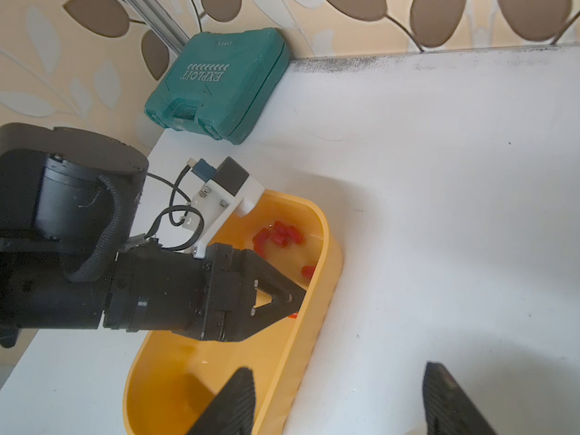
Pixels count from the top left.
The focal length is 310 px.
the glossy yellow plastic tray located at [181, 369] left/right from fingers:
Left: 7 inches
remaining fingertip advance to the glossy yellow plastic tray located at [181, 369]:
7 inches
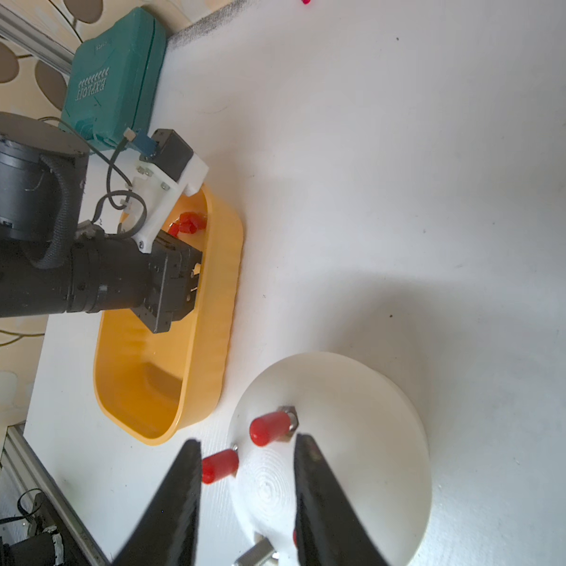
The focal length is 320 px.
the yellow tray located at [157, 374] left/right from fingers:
Left: 4 inches
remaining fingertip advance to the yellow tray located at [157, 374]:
10 inches
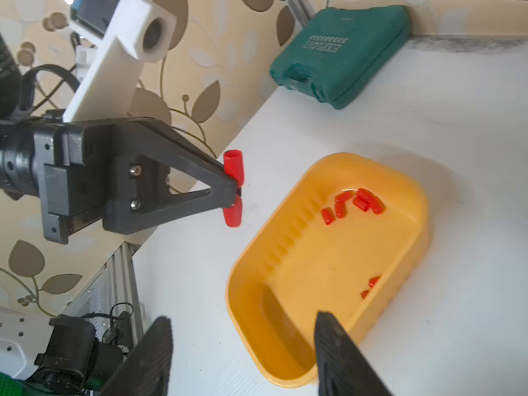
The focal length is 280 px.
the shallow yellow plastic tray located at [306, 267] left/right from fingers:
Right: 4 inches
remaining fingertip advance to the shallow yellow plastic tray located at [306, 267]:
9 inches
